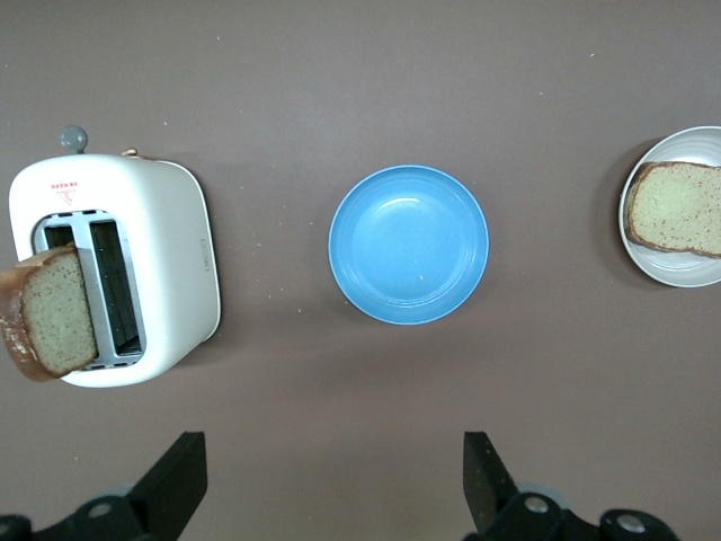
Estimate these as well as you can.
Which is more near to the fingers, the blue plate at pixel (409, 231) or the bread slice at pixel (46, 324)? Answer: The bread slice
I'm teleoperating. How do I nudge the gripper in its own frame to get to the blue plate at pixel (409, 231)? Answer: 6.7 centimeters right, 8.3 centimeters up, 40.0 centimeters forward
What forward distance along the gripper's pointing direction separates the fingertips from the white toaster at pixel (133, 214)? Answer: 23.9 centimeters
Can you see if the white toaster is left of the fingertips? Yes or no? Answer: Yes
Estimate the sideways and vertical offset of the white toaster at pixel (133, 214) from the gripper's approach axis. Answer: 20.0 centimeters left, 9.7 centimeters up
